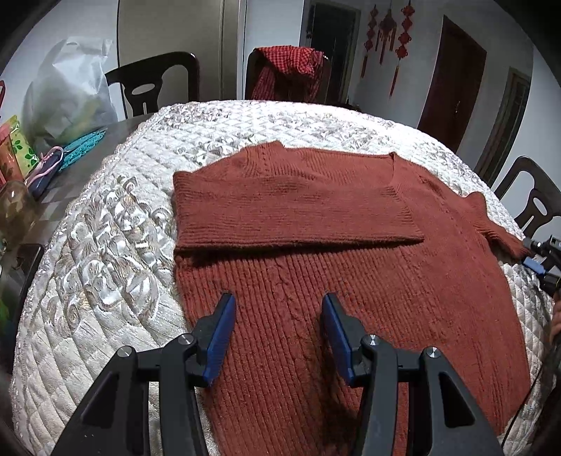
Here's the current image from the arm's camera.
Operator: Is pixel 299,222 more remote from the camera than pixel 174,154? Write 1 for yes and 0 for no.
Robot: 0
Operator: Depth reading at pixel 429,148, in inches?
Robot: 16.0 inches
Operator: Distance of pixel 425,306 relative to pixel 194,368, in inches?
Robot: 6.2 inches
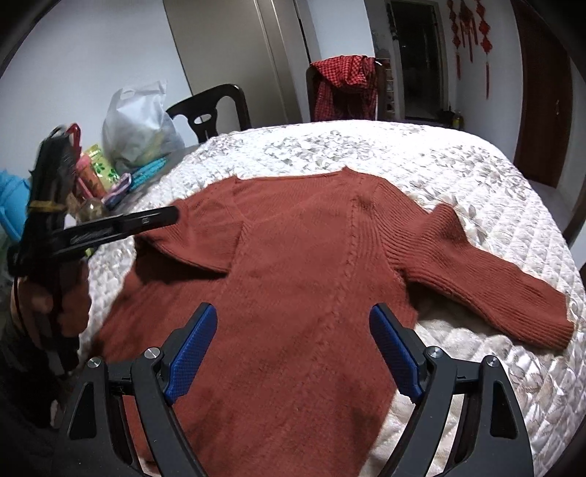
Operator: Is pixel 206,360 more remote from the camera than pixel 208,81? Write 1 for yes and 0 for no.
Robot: 0
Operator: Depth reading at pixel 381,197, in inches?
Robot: 9.8 inches
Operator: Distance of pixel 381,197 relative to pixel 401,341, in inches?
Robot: 8.0 inches
